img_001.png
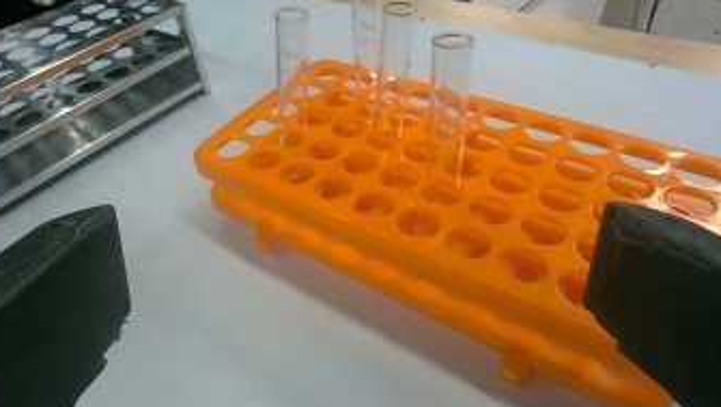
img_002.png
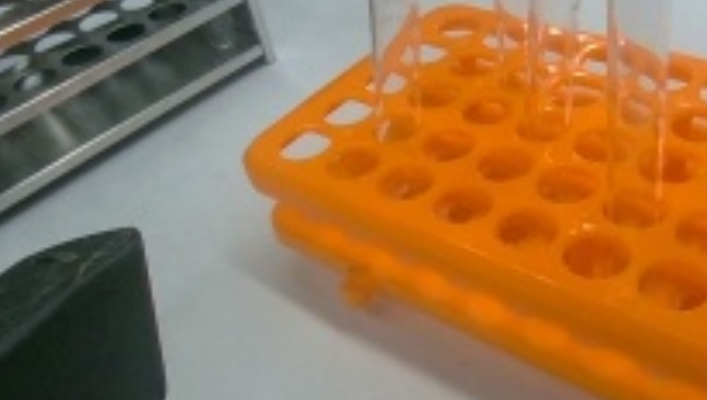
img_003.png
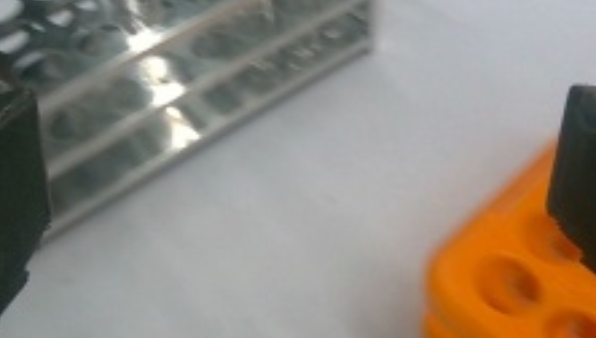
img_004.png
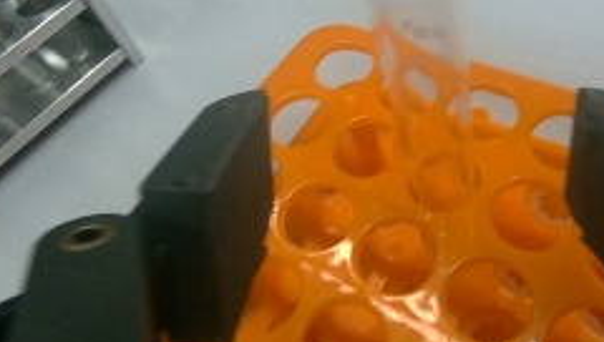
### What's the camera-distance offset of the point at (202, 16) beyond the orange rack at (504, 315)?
6.5 inches

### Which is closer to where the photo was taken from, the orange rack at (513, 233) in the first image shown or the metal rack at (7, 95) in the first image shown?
the orange rack

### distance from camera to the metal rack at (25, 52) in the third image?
8.2 inches

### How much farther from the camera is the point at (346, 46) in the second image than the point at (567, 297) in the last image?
12.1 inches

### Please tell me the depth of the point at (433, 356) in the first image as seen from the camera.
8.2 inches

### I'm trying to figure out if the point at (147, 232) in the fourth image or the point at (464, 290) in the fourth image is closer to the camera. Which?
the point at (147, 232) in the fourth image

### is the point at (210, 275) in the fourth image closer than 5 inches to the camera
yep

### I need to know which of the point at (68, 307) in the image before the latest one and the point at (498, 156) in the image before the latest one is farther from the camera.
the point at (498, 156) in the image before the latest one

